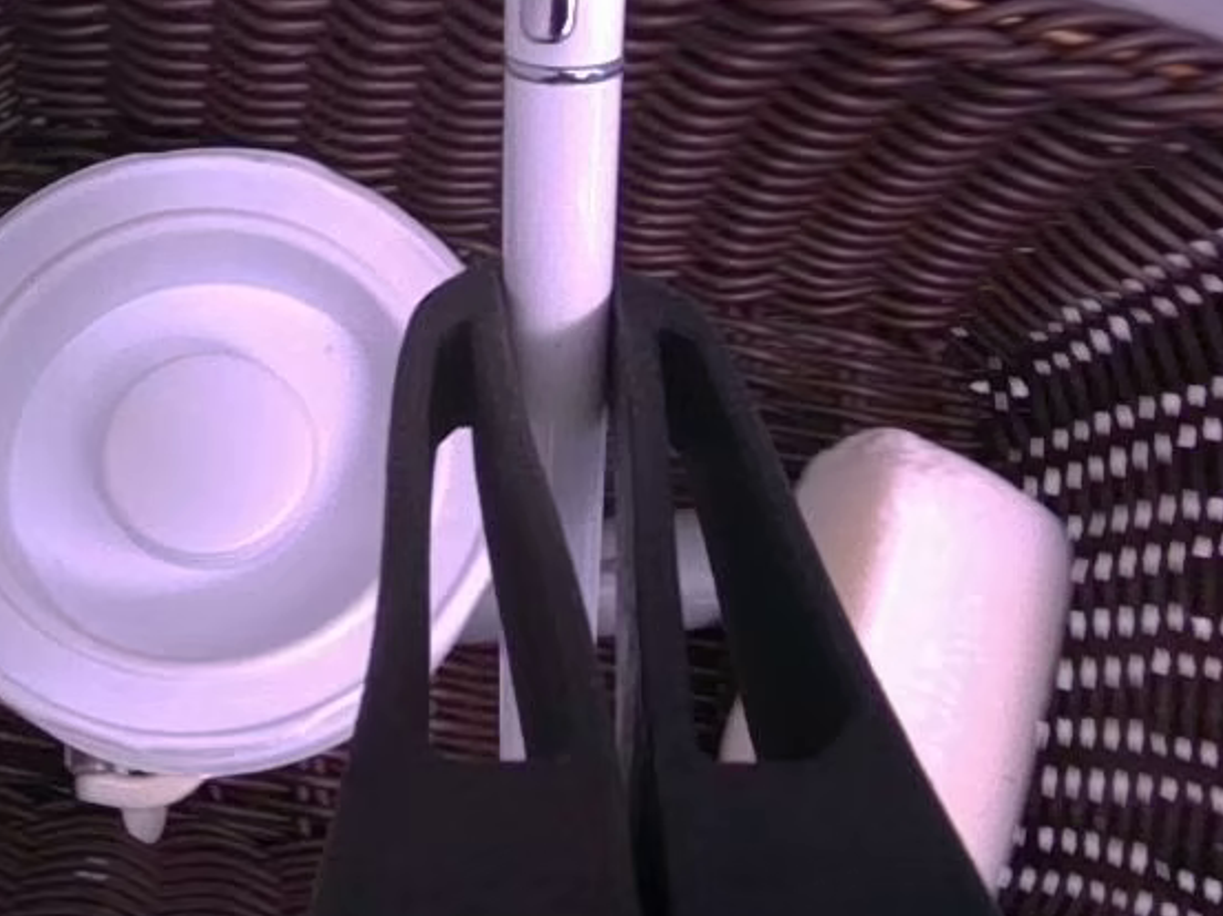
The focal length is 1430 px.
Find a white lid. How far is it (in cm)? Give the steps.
Location: (147, 357)
Endpoints: (76, 747), (211, 152)
Size in the image = sqrt((211 - 76)^2 + (747 - 152)^2) = 610 px
True size ≈ 10.5 cm
Depth = focal length * true size / size in the image = 1430 * 10.5 / 610 = 24.6 cm
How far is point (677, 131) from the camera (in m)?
0.272
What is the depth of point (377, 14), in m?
0.258
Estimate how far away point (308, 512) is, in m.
0.254
